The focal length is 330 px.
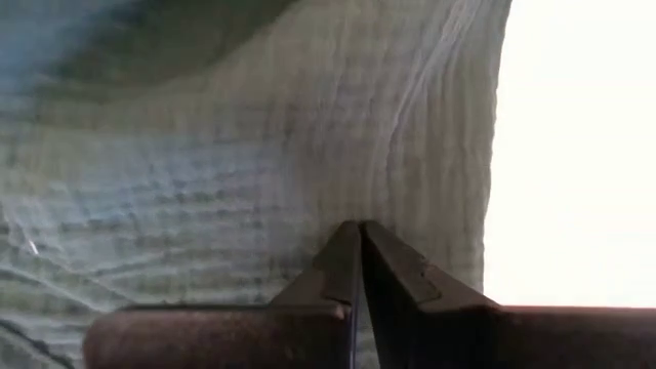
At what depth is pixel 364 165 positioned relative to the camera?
10.9 cm

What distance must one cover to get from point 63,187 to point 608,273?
20.5cm

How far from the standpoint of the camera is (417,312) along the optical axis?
6.0 centimetres

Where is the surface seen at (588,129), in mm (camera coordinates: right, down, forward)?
(102, -21, 129)

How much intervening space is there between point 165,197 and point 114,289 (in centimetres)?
3.3

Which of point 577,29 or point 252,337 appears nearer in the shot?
point 252,337

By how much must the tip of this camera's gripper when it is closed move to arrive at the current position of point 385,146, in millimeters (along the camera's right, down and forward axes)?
(9, -31, 0)

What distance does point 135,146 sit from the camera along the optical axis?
3.89 inches

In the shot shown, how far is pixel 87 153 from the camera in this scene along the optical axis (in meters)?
0.098

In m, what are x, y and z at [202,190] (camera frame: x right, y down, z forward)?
(-0.038, 0.002, 0.102)

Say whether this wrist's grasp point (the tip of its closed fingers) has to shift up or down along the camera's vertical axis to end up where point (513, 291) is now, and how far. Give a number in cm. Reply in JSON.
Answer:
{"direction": "down", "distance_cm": 2.4}

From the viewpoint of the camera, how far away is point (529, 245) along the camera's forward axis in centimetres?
13.1

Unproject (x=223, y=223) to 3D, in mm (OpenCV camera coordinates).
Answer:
(-33, 12, 105)

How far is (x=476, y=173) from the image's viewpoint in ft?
0.393

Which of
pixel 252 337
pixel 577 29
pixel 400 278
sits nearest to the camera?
pixel 252 337

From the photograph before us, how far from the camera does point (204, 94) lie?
10.0 cm

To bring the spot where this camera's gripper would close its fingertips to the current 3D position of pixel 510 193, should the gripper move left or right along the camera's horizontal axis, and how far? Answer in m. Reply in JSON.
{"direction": "right", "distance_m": 0.059}

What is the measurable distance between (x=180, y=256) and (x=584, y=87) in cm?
15.7

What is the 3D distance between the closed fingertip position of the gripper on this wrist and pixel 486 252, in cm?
5.4

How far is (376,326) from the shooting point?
0.091m

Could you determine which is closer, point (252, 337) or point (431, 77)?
point (252, 337)

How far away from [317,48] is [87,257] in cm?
9.5

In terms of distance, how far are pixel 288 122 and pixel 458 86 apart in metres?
0.060

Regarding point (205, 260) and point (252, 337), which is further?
point (205, 260)

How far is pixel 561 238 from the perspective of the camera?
133 millimetres

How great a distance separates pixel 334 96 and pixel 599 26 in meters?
0.106

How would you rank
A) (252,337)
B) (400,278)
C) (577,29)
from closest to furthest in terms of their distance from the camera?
(252,337)
(400,278)
(577,29)
